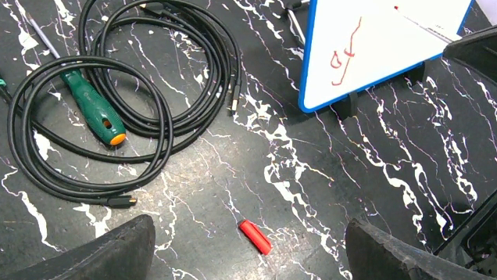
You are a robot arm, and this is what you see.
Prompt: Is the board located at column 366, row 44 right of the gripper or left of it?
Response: For the board located at column 366, row 44, it's right.

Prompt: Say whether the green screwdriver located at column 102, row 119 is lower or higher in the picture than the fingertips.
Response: In the picture, the green screwdriver located at column 102, row 119 appears higher than the fingertips.

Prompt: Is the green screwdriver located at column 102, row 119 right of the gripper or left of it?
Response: For the green screwdriver located at column 102, row 119, it's left.

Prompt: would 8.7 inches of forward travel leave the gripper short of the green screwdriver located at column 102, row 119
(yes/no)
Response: no

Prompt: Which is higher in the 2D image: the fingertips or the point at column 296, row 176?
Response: The point at column 296, row 176 is higher in the 2D image.

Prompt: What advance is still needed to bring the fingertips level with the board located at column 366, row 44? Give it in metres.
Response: I'd say 0.285 metres.

